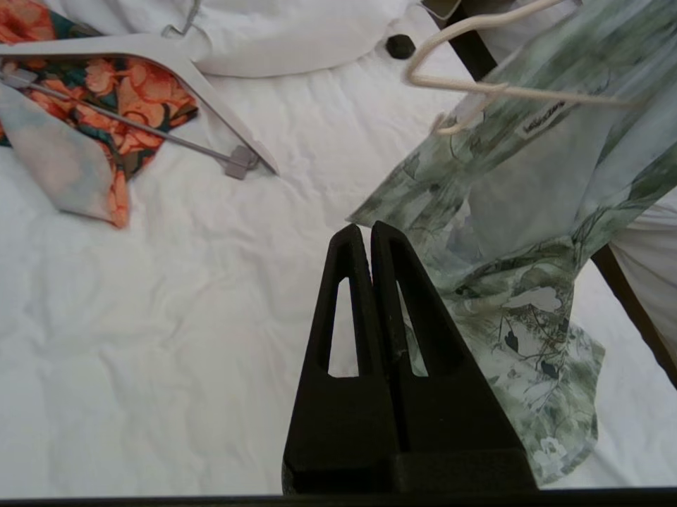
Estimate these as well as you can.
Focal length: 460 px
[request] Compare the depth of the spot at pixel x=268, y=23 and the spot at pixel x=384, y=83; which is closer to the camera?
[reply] the spot at pixel x=268, y=23
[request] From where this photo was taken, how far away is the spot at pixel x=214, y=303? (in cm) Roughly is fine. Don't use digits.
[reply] fifty-four centimetres
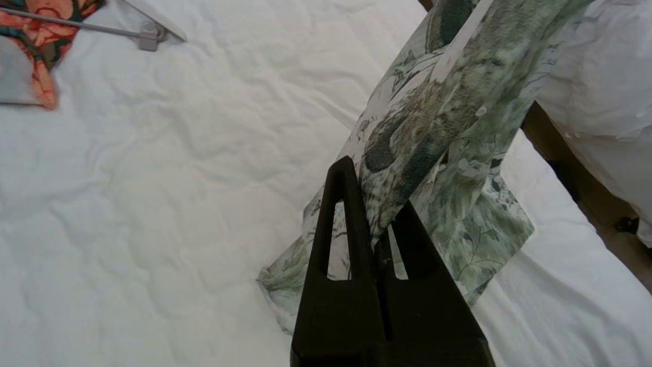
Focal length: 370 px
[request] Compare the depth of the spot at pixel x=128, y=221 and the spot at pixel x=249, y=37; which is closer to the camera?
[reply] the spot at pixel x=128, y=221
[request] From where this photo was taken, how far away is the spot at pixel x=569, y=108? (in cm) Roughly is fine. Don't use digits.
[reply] ninety-nine centimetres
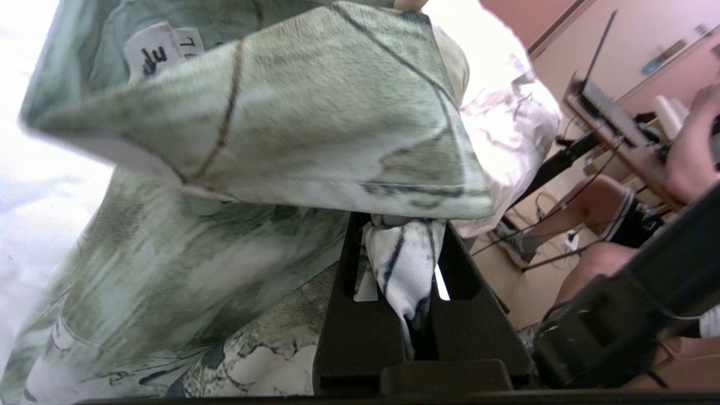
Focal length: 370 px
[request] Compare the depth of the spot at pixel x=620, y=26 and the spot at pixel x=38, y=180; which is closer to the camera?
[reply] the spot at pixel x=38, y=180
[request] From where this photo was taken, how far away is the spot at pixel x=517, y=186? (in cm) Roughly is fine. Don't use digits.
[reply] one hundred three centimetres
